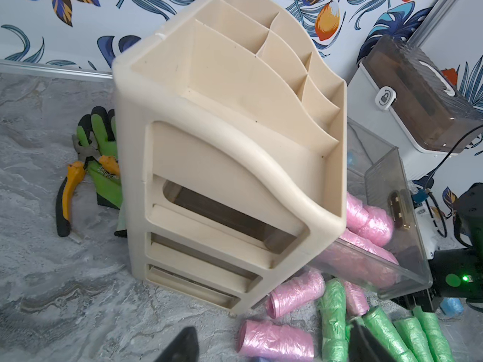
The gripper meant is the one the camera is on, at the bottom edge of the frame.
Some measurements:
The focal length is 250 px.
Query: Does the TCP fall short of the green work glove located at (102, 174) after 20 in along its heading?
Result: No
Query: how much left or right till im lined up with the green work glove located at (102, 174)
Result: 10.1 in left
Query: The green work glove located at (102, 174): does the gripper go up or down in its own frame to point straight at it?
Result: Down
